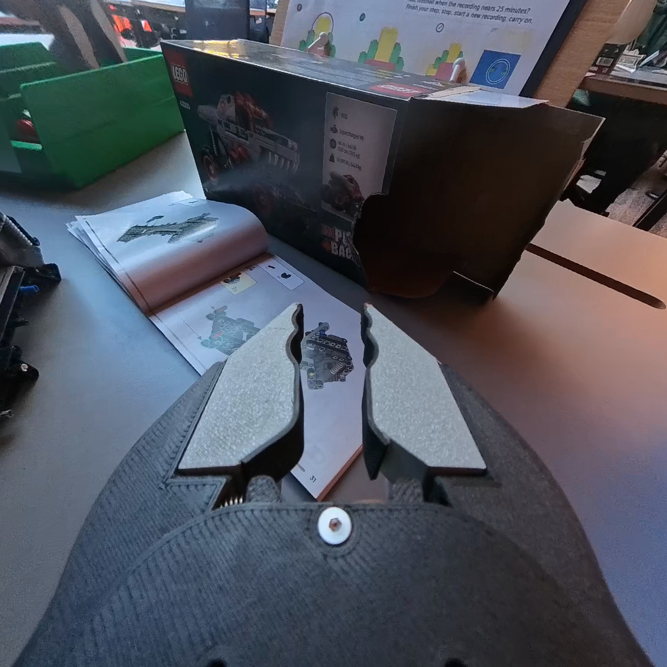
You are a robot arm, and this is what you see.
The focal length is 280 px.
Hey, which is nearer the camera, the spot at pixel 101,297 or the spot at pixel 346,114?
The closer one is the spot at pixel 346,114.

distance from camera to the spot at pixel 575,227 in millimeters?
About 369mm from the camera.

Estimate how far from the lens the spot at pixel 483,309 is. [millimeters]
Roughly 258mm.

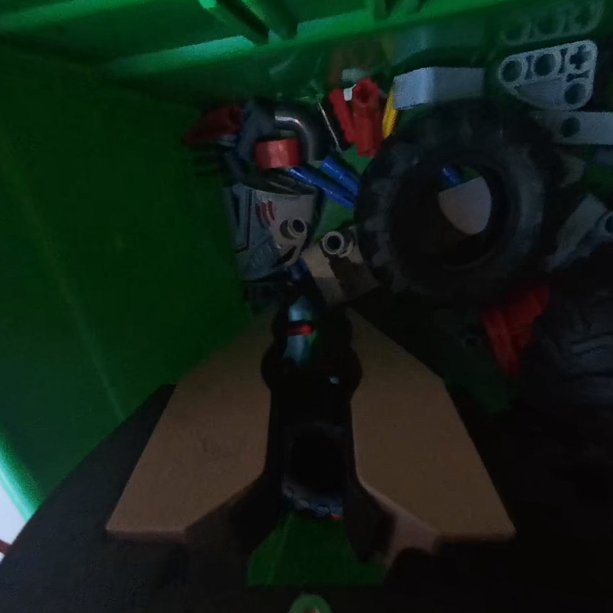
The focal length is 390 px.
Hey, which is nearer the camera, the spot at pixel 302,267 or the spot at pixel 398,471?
The closer one is the spot at pixel 398,471.

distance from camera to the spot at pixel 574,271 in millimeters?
About 106mm from the camera.

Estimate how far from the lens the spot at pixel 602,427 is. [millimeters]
Roughly 106mm.

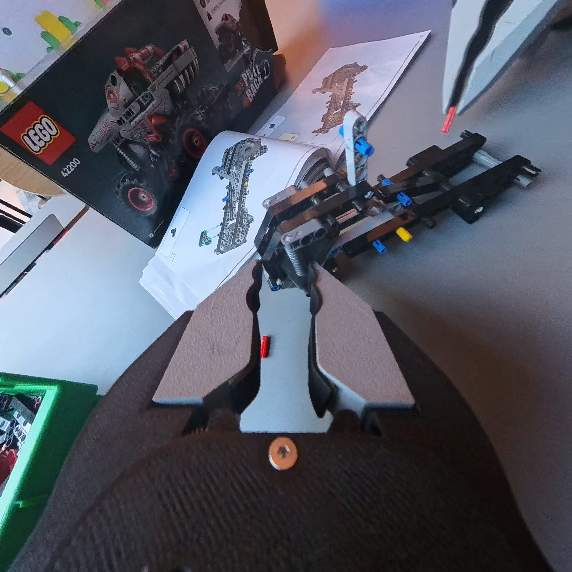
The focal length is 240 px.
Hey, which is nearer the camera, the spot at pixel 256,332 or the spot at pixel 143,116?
The closer one is the spot at pixel 256,332.

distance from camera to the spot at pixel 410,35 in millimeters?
About 262mm from the camera.

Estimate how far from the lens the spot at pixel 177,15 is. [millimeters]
Roughly 211mm.

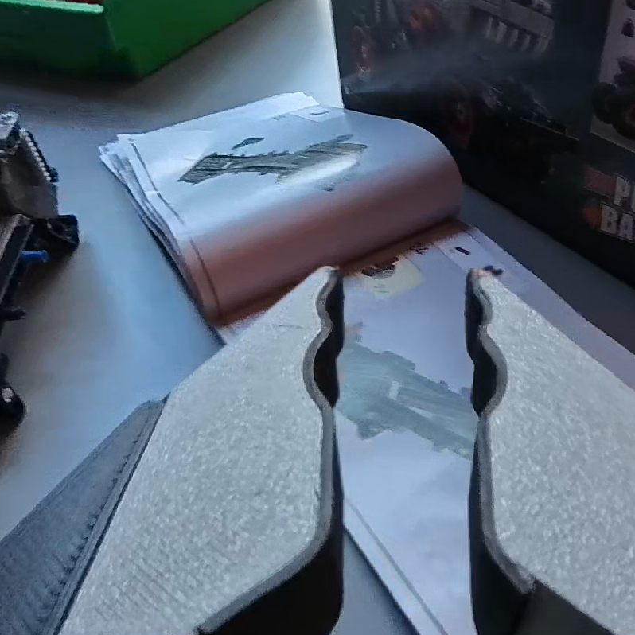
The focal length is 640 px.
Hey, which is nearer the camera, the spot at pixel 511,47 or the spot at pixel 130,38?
The closer one is the spot at pixel 511,47.

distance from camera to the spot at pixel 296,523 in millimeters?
About 76mm from the camera.

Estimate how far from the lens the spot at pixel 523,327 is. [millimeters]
Roughly 109mm.

